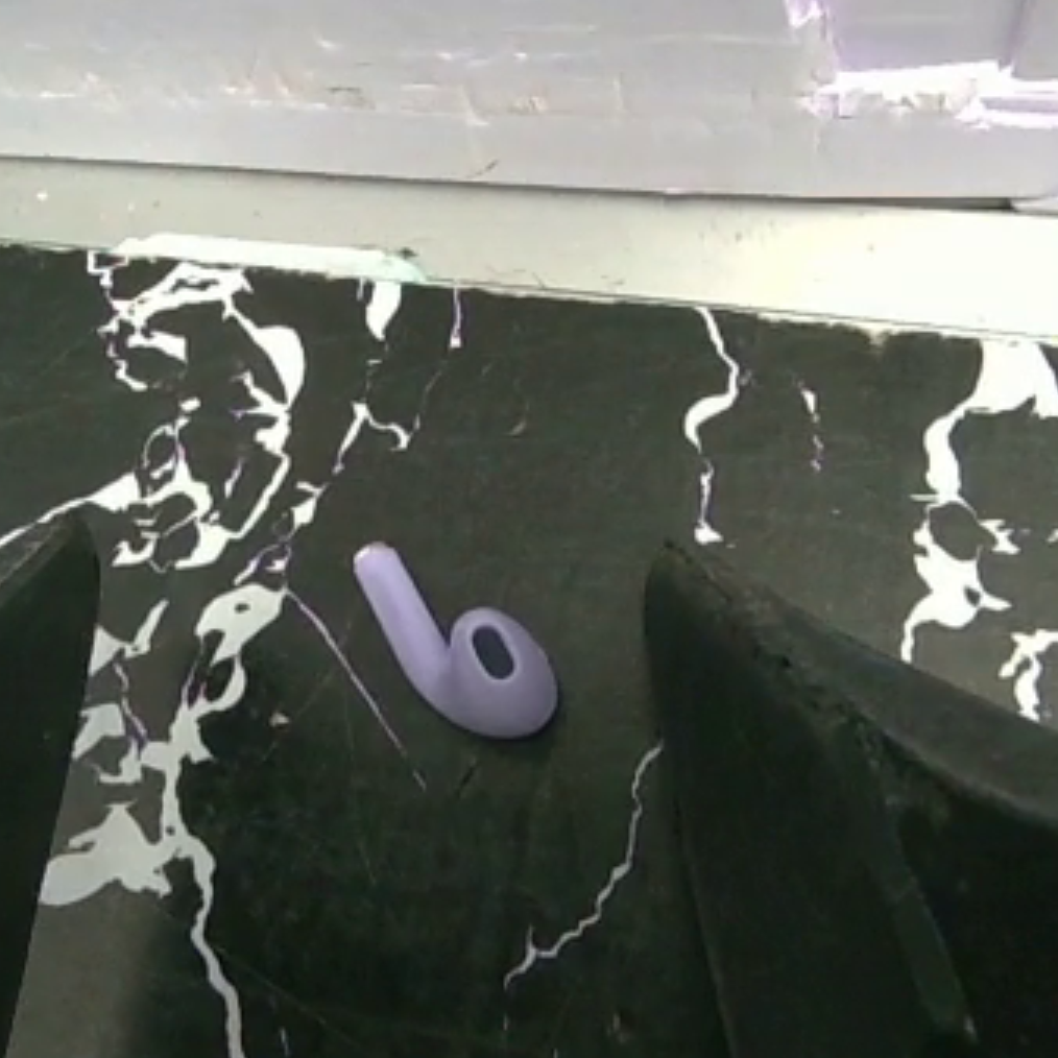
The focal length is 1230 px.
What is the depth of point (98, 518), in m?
0.177
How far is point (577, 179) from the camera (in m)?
0.195
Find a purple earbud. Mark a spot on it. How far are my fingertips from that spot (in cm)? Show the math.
Where the fingertips would meet: pixel (362, 562), depth ≈ 14.9 cm
Purple earbud: pixel (455, 655), depth ≈ 14.7 cm
Ahead = object depth - fingertip depth = 14.7 - 14.9 = -0.2 cm
Right of the fingertips ≈ 1.1 cm
Down from the fingertips ≈ 1.1 cm
Distance = sqrt(ahead^2 + right^2 + down^2) = sqrt((-0.2)^2 + 1.1^2 + 1.1^2) = 1.6 cm
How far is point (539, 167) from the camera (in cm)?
19.5
